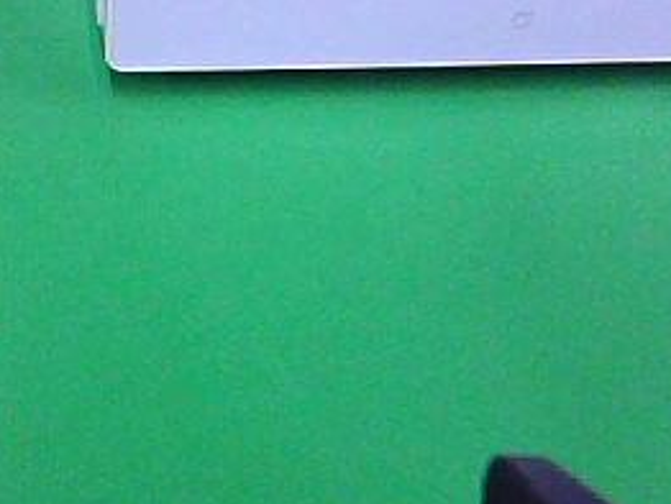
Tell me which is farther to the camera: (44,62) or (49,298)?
(44,62)

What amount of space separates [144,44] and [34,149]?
66mm

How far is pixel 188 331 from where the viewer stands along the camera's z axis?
45.5 centimetres

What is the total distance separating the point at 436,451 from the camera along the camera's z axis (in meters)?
0.436

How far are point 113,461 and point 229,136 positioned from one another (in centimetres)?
16.4

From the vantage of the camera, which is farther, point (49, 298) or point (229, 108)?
point (229, 108)

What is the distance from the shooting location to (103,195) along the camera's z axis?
49.4 cm

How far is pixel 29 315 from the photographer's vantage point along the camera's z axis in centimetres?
45.1

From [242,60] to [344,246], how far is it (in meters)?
0.103

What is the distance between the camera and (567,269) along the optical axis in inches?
19.69

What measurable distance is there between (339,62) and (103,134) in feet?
0.355

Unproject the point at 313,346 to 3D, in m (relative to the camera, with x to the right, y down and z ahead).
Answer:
(-0.008, 0.034, 0.459)

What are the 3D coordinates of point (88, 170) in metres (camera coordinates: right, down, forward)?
(-0.099, -0.033, 0.502)

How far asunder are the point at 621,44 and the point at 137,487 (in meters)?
0.297

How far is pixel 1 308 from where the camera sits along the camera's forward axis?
0.451m

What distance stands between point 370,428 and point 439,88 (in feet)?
0.601

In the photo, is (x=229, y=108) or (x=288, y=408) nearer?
(x=288, y=408)

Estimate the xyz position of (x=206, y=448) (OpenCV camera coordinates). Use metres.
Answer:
(-0.043, 0.066, 0.424)

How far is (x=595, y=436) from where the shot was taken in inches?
17.71

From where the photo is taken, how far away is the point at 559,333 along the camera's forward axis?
1.569ft

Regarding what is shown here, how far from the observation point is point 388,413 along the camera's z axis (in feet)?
1.456
